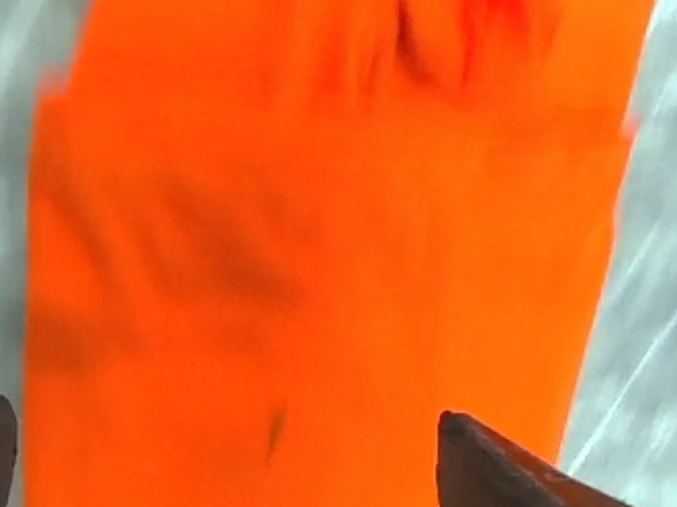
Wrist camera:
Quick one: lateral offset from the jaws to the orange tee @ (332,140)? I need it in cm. The TCP must translate sideways to align with the orange tee @ (332,140), by 2.8 cm to the right.
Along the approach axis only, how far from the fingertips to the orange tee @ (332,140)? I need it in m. The remaining forward travel before the fingers are even with the orange tee @ (332,140) is 0.118 m.
